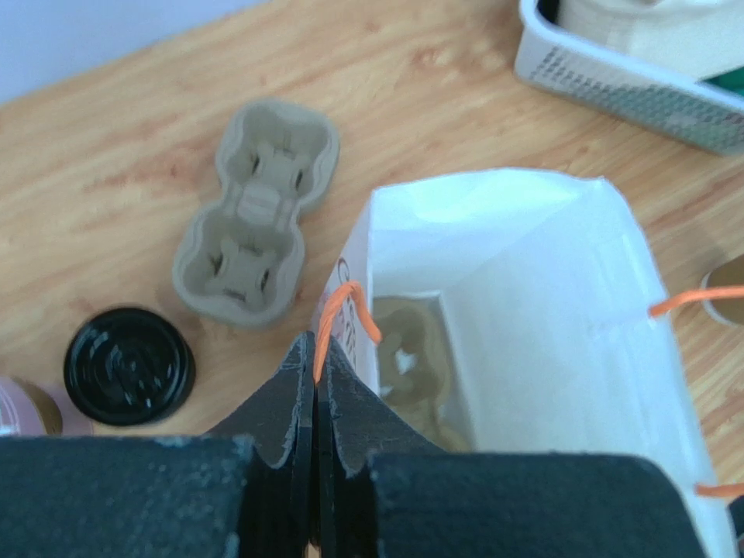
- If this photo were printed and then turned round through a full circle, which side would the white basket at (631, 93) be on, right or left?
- right
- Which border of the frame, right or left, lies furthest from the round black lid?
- right
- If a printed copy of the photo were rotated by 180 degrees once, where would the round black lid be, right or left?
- right
